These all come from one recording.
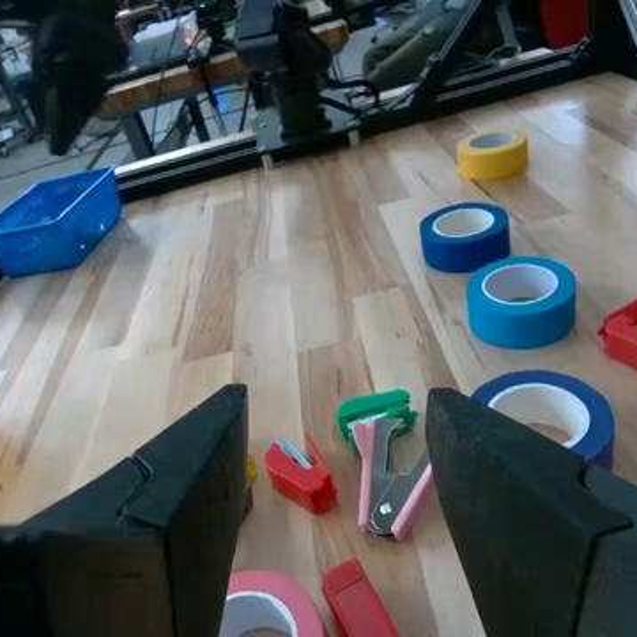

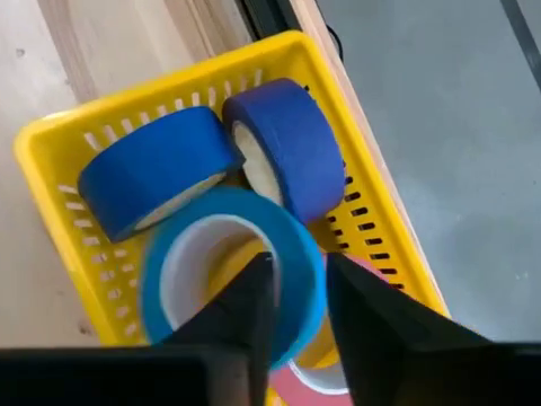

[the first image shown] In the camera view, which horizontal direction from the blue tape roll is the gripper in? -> left
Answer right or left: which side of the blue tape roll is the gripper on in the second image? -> right
